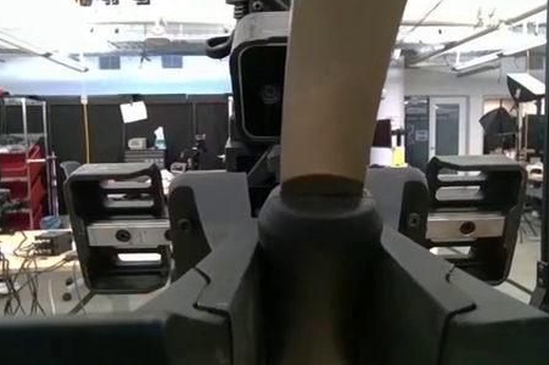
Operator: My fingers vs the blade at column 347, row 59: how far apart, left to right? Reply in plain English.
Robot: The lateral offset of the blade at column 347, row 59 from the gripper fingertips is 0.4 cm right.
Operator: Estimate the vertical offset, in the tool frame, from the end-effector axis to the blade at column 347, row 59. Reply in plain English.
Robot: In the gripper's frame, the blade at column 347, row 59 sits relative to its pointing line, up or down, at 5.0 cm up.
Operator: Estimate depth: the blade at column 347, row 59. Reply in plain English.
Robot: The distance between the lens and the blade at column 347, row 59 is 7.7 cm.
